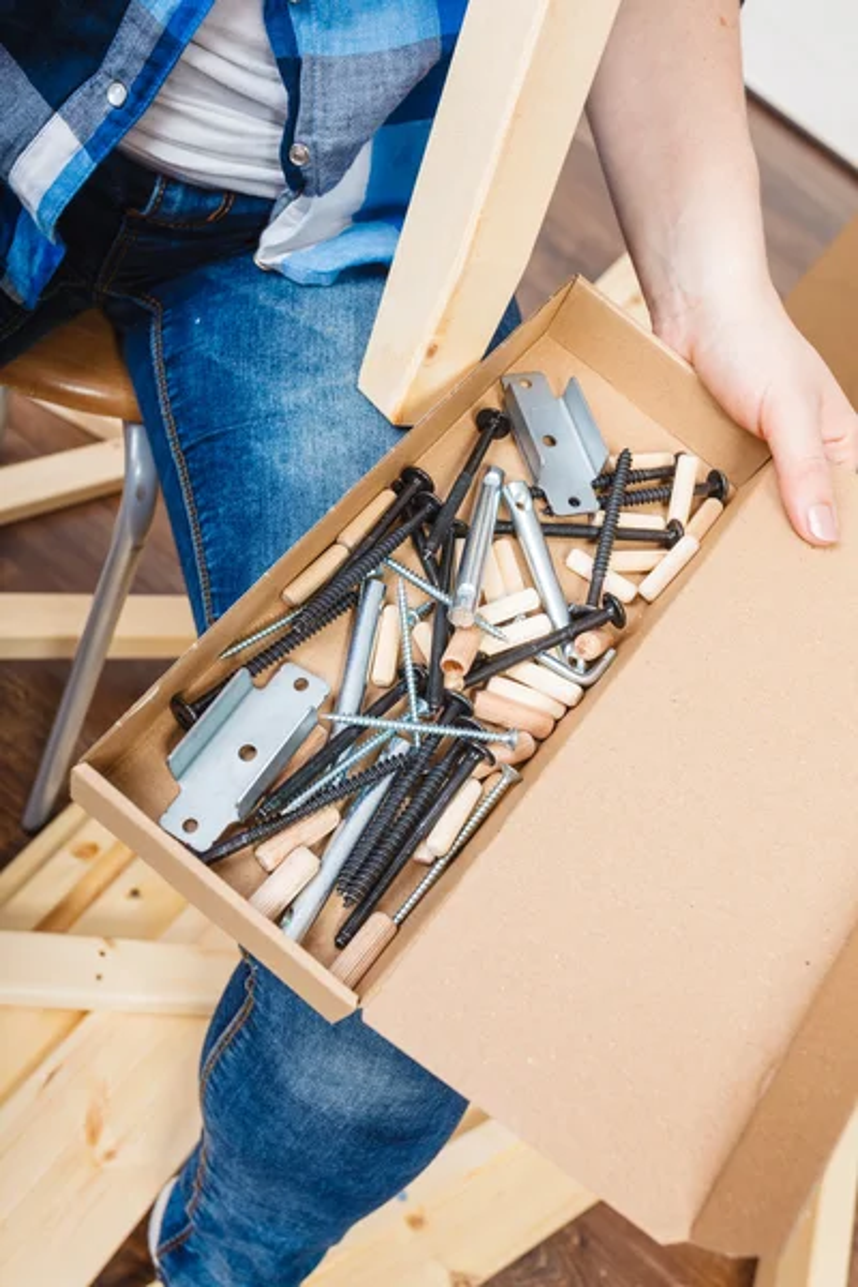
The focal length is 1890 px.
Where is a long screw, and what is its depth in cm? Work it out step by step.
Location: (299, 811)
Edge pixels: (202, 861), (415, 753)
Apparent span = √((415 - 202)² + (861 - 753)²) = 239 px
Physical span ≈ 10.9 cm
Depth = focal length × physical span / apparent span = 1890 × 10.9 / 239 = 86.2 cm
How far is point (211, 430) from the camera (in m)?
0.980
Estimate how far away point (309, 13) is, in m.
0.898
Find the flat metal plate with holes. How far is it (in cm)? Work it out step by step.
Location: (239, 751)
Edge pixels: (172, 835), (305, 670)
Apparent span = √((305 - 172)² + (835 - 670)²) = 212 px
Physical span ≈ 9.6 cm
Depth = focal length × physical span / apparent span = 1890 × 9.6 / 212 = 85.6 cm
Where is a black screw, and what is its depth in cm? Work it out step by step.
Location: (412, 831)
Edge pixels: (337, 947), (472, 743)
Apparent span = √((472 - 337)² + (947 - 743)²) = 245 px
Physical span ≈ 11.2 cm
Depth = focal length × physical span / apparent span = 1890 × 11.2 / 245 = 86.4 cm
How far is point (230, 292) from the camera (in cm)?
101.0
